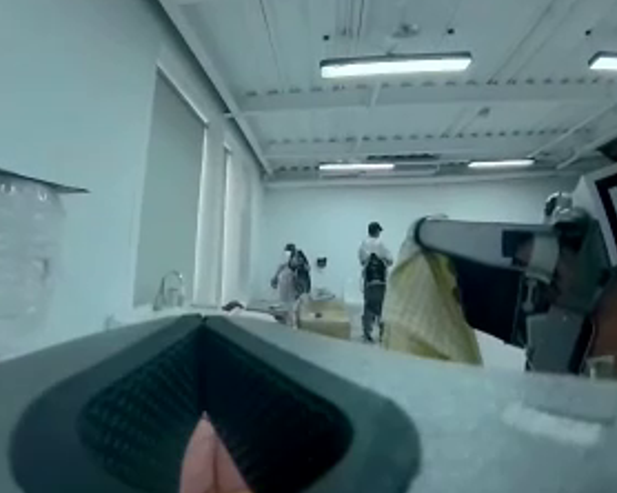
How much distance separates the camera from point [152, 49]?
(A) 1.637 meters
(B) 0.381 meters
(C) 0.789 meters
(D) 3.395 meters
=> A
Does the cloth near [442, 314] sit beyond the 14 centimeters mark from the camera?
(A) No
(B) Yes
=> B
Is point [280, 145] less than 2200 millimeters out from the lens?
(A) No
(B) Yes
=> A
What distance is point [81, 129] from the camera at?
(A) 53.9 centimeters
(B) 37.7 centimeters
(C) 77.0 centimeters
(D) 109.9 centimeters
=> D
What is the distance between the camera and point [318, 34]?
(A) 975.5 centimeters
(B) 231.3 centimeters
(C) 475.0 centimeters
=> B
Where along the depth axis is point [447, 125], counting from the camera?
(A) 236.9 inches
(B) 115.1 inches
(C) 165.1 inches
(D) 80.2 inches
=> C
